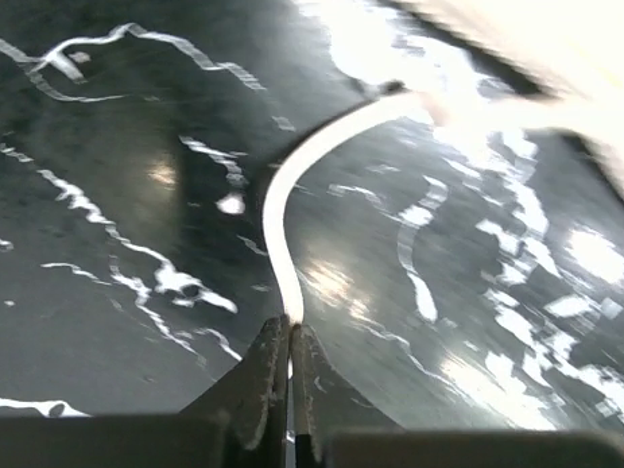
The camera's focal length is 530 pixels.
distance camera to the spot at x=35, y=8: 13.2 cm
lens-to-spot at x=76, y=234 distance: 15.5 cm
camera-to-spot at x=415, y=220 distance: 16.8 cm
